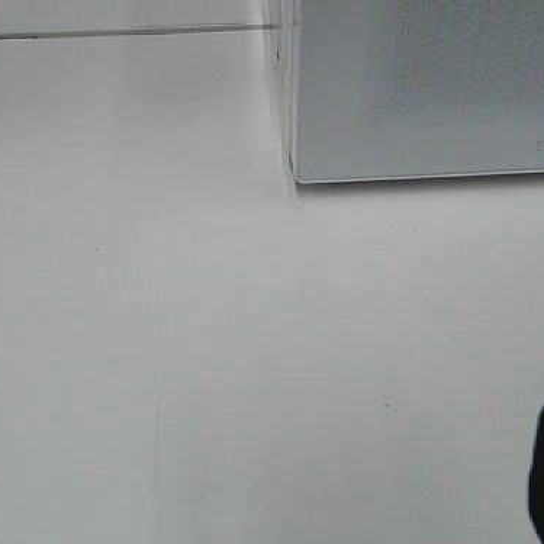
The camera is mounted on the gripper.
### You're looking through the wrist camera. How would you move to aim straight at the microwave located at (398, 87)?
0.098 m to the right / 0.046 m up

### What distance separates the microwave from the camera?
0.465 m

